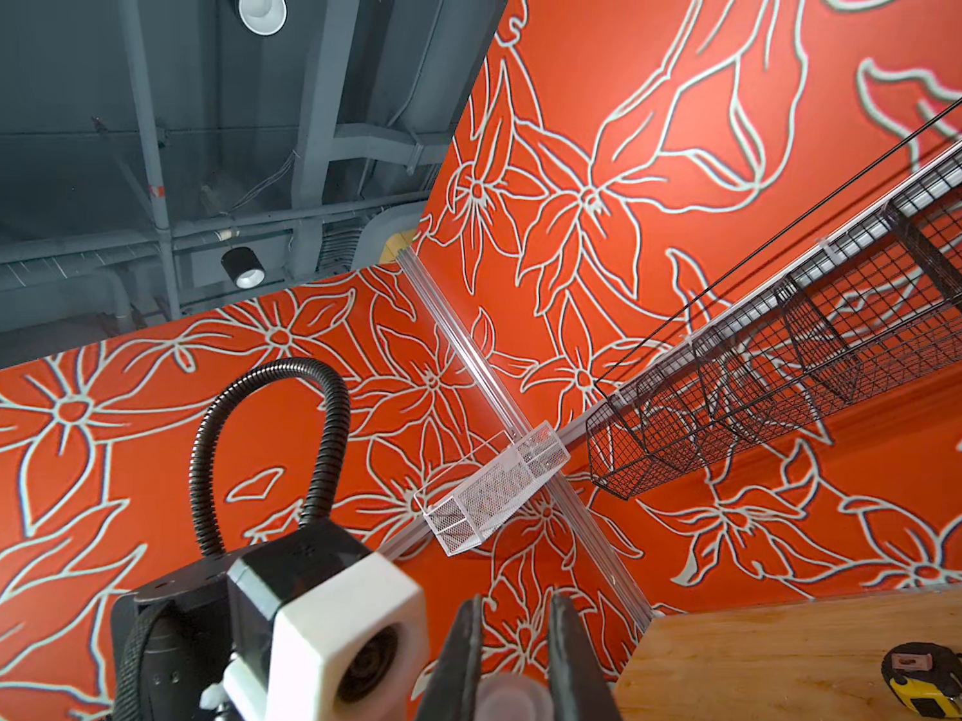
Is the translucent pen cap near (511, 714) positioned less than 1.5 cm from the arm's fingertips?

No.

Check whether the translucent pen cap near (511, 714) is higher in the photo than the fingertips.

No.

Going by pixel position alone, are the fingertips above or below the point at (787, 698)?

Above.

